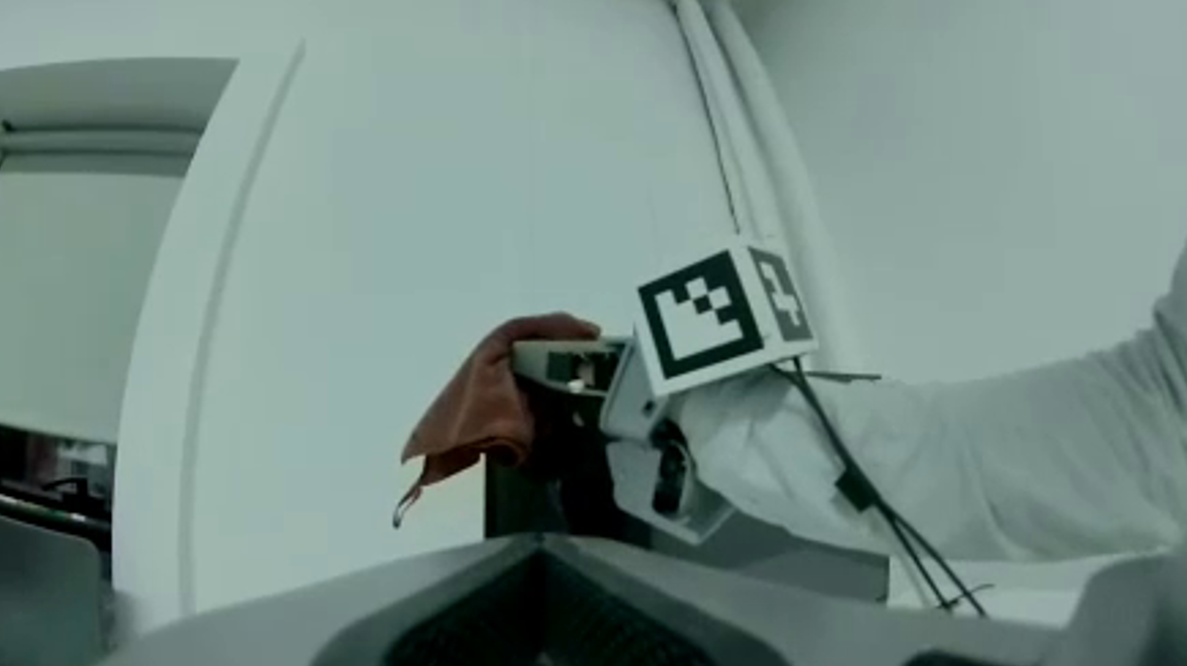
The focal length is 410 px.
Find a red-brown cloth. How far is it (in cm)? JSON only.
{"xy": [481, 416], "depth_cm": 29.5}
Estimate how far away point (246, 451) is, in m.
0.45
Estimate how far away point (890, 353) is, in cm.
87.8
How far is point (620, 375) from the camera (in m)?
0.22
